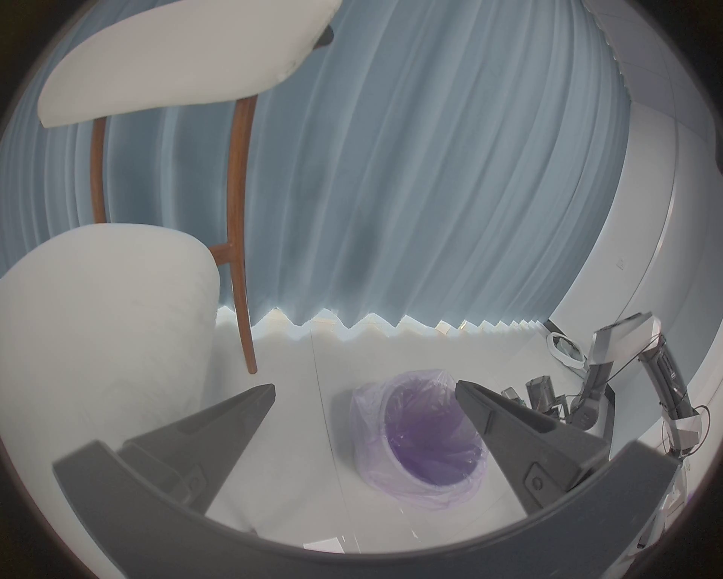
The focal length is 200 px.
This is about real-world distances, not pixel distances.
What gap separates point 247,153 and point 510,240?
977 mm

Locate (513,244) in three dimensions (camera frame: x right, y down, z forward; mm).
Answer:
(695, -210, 746)

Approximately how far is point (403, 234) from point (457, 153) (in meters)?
0.331

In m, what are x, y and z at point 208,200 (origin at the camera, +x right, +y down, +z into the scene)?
(-0.394, -0.230, 0.397)

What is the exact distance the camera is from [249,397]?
0.237 ft

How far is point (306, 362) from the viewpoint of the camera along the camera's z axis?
600mm

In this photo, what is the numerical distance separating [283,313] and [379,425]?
52.7 cm

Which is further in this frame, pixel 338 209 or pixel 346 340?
pixel 346 340

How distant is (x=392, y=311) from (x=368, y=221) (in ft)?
1.339

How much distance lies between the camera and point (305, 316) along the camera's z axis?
2.178ft

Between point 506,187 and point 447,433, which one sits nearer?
point 447,433

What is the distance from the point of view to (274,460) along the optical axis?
335mm

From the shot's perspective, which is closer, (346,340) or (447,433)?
(447,433)

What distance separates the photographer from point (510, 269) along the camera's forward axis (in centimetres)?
89.0

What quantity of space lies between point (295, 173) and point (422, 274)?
1.771 ft

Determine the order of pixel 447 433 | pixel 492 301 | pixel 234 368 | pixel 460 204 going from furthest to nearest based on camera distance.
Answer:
pixel 492 301, pixel 460 204, pixel 234 368, pixel 447 433

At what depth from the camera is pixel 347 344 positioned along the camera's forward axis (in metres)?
0.721

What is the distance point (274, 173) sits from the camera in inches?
15.98

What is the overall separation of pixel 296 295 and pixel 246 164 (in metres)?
0.429

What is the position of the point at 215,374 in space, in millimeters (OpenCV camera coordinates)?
(-412, 240, 446)

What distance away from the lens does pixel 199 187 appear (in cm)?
35.7

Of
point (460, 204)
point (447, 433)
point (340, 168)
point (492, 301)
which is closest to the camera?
point (447, 433)

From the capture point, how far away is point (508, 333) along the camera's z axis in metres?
1.204
